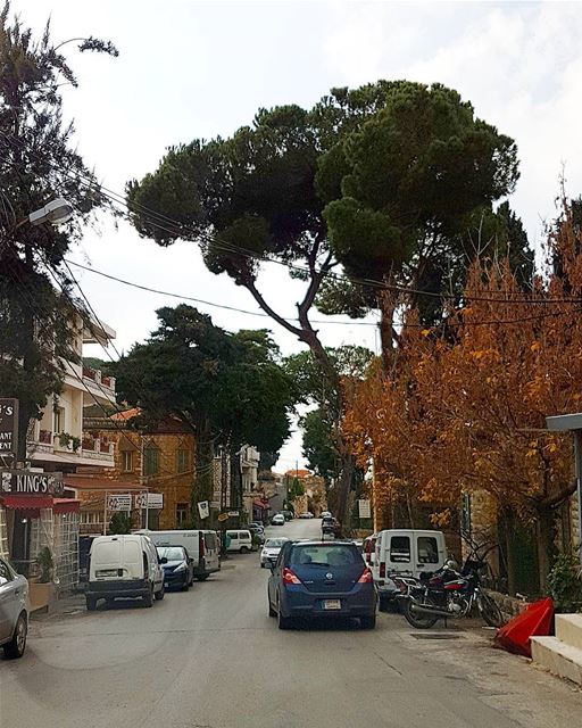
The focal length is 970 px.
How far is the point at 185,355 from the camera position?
56219mm

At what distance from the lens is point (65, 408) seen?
4356cm

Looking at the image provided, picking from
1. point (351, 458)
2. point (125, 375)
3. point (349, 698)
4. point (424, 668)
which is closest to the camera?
point (349, 698)

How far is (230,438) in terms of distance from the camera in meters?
62.4

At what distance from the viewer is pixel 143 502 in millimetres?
47594

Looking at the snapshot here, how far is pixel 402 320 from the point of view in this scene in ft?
83.3

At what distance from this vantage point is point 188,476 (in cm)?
7344

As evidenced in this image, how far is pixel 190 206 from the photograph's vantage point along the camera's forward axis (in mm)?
29375

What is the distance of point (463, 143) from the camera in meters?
25.5

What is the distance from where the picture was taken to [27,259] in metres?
24.9

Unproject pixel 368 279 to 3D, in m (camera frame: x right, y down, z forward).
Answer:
(2.24, -2.44, 27.97)

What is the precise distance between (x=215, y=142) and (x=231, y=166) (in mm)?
1361

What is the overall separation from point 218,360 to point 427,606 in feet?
132

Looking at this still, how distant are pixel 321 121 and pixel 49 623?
17.5 m

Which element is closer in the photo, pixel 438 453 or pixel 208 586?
pixel 438 453

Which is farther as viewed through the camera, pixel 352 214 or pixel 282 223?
pixel 282 223

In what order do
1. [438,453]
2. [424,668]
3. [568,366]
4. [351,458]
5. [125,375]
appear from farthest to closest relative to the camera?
[125,375]
[351,458]
[438,453]
[568,366]
[424,668]

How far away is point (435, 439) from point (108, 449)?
106 ft

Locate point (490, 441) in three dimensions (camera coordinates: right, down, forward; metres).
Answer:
(3.42, 1.34, 16.67)

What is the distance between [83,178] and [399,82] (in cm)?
1092

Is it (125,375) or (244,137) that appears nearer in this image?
(244,137)

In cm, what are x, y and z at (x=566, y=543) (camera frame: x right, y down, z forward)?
(561, 365, 1980)

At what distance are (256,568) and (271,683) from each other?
123ft
